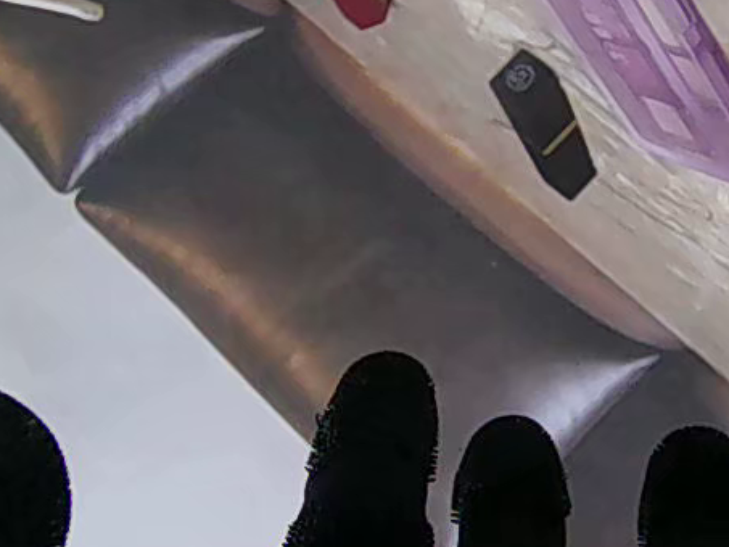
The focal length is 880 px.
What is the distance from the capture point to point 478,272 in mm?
602

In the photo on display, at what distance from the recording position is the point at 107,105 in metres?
0.71

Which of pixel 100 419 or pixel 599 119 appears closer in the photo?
pixel 599 119

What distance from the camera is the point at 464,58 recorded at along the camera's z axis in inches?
16.13

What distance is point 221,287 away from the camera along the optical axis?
639 millimetres

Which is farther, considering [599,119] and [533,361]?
[533,361]

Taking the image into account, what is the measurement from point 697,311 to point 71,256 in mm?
443

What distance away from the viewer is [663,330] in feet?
1.82

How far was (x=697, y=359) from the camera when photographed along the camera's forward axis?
21.54 inches

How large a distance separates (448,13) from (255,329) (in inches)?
12.30

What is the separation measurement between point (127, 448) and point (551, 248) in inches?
12.15

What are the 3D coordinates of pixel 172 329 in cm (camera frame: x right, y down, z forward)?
(-12.6, 3.8, 63.5)

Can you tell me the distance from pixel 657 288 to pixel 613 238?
0.136 feet

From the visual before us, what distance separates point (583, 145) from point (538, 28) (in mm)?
86

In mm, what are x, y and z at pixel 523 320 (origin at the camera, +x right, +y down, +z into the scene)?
(108, 32, 584)

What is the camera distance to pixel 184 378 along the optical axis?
62.1 cm

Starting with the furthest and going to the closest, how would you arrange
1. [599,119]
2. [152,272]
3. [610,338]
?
1. [152,272]
2. [610,338]
3. [599,119]

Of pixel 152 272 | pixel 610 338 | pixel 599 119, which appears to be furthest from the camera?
pixel 152 272

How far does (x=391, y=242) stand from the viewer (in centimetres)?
62.4

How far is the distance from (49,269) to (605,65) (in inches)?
20.93

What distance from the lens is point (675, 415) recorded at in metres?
0.54

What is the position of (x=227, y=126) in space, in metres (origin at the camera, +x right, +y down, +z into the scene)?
(-0.097, -0.109, 0.683)

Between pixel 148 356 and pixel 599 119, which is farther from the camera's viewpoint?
pixel 148 356
